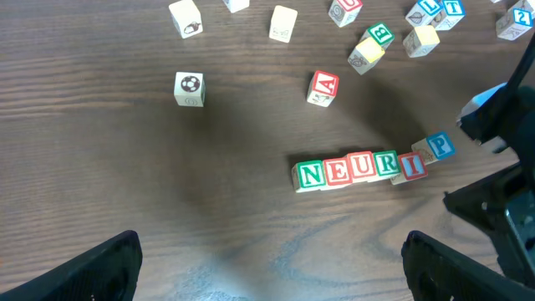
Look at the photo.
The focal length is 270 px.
Q1. Would the gripper still be short of the soccer-ball block seen at column 188, row 89 after advancing 100 millimetres in the direction it points?
a. Yes
b. No
A1. a.

Q2. gripper to the soccer-ball block seen at column 188, row 89: go left or go right?
a. left
b. right
A2. a.

